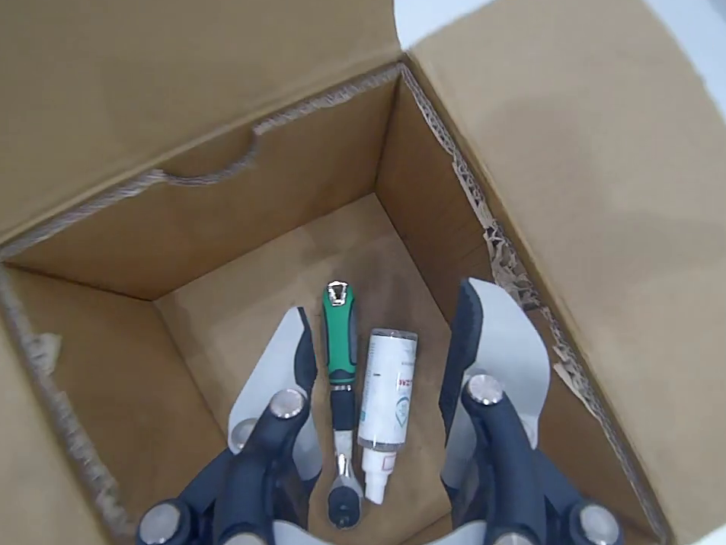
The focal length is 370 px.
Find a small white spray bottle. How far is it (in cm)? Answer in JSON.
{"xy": [391, 386], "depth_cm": 29.1}
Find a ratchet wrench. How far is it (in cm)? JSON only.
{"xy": [339, 357], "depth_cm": 30.7}
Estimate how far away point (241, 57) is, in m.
0.17
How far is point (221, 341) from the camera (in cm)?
31.5
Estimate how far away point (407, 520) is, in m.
0.32
